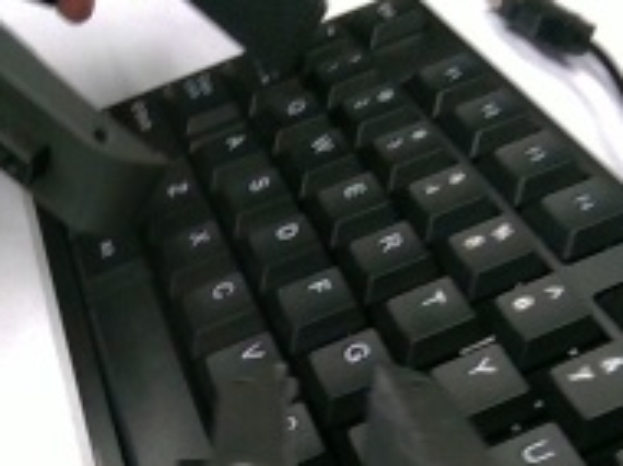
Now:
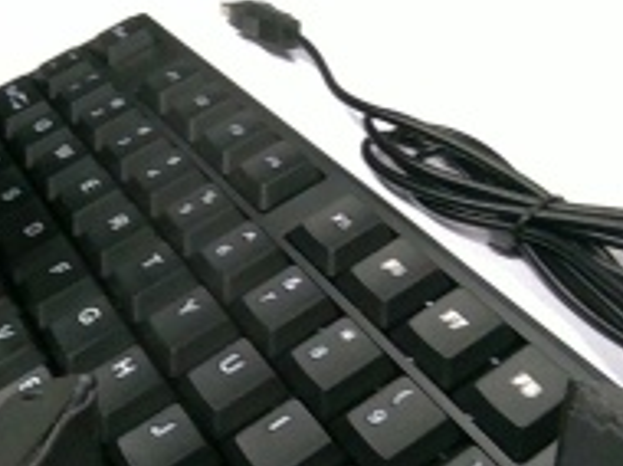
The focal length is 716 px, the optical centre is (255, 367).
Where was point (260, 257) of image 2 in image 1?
[568, 322]
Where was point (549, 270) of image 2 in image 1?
out of view
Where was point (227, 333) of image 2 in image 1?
[528, 406]
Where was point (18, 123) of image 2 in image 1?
[265, 99]
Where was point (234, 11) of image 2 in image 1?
[507, 0]
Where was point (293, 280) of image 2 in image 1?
[614, 360]
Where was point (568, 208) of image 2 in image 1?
out of view
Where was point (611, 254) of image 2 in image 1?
out of view
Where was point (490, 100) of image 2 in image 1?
out of view
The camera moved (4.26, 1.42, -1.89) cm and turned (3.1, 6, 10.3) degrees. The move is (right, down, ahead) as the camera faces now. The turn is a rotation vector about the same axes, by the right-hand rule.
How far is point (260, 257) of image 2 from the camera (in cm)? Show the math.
In image 1: (568, 322)
Lens distortion: small
Without the rotation = (568, 322) rotated by (-3.1, -6, -10.3) degrees = (473, 315)
Disparity in x = 473 − 260 = 213 px
Pixels from centre = 473 − 255 = 218 px
Depth = (focal length × move right − pixels from centre × move ahead) / disparity = (716 × 4.26 − 218 × (-1.89)) / 213 = (3050.16 − (-412.02)) / 213 = 3462.18 / 213 = 16.3 cm
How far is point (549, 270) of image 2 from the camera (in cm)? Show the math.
In image 1: out of view, so can't triangulate
Depth ≈ 16.3 cm
